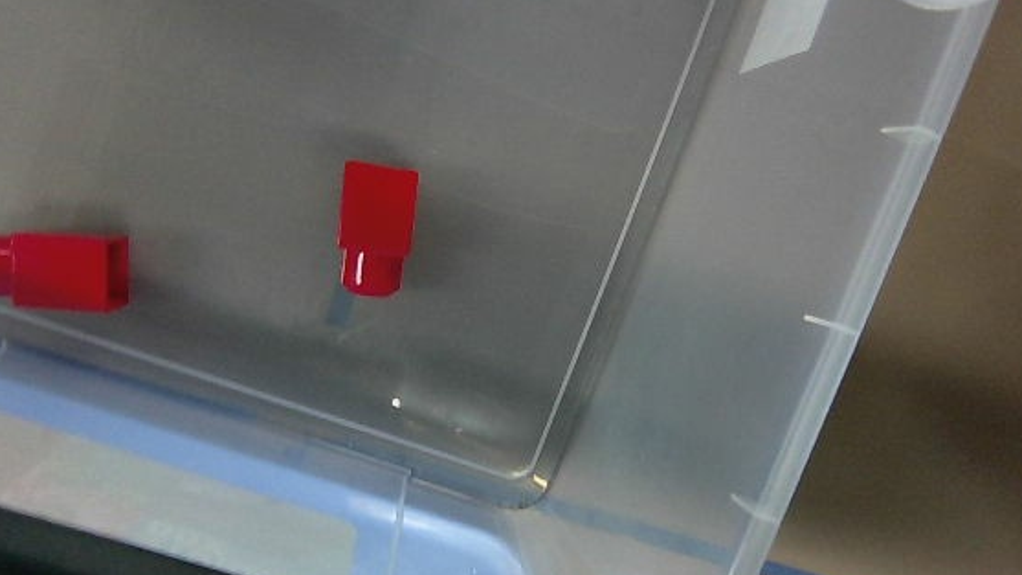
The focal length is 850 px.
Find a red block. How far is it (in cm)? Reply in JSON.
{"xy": [70, 272], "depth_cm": 34.0}
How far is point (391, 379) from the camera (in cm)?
40.1
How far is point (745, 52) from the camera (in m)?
0.384
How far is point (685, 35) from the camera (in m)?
0.399
